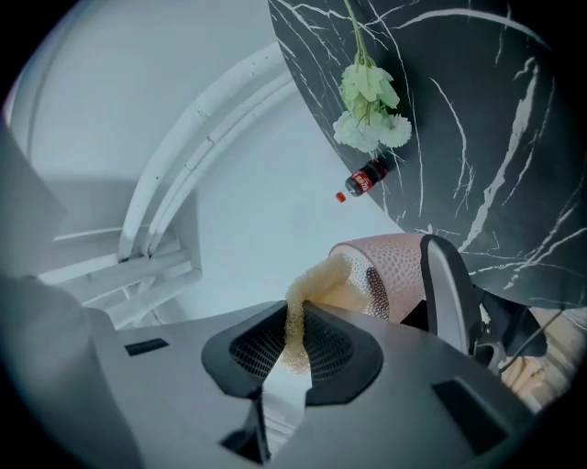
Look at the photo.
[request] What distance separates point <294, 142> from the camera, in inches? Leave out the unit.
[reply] 29
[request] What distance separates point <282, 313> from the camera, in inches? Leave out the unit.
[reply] 4
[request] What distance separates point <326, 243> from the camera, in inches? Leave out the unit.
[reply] 32
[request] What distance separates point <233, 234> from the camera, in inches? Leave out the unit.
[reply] 36
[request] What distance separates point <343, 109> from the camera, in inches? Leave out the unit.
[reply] 11
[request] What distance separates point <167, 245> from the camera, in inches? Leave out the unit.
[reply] 37
